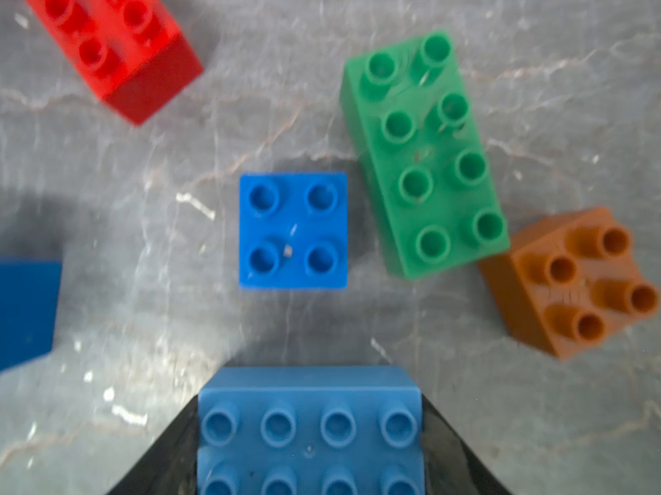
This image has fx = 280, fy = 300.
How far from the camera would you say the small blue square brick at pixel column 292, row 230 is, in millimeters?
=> 81 millimeters from the camera.
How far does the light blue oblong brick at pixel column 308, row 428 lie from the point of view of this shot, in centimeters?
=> The depth is 7.8 centimeters.
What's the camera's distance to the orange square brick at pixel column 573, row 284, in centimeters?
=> Roughly 8.5 centimeters from the viewpoint.
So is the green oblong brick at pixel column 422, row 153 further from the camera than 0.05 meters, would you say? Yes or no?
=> yes
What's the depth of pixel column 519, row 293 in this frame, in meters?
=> Estimated at 0.092 meters.
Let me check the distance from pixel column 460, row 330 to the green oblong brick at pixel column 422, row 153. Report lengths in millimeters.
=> I'd say 60 millimeters.
